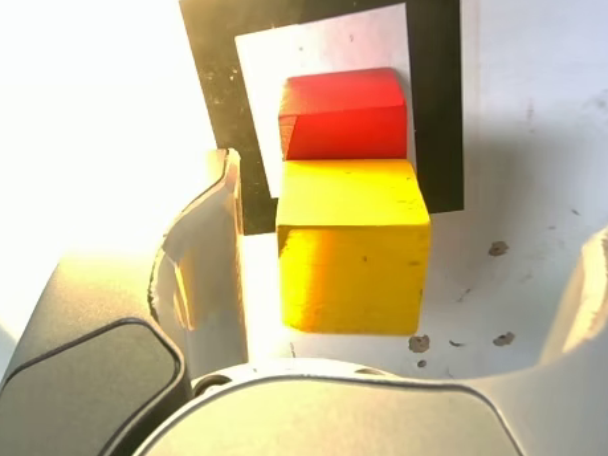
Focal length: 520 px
Prompt: Width of the red cube at pixel (341, 114) please. A rough figure will do.
Response: To fit around the red cube at pixel (341, 114), the fingers should spread 4cm.

Prompt: From this vantage point, how far off is the yellow cube at pixel (353, 229)? A rough figure will do.
Response: The distance from the camera to the yellow cube at pixel (353, 229) is 14cm.

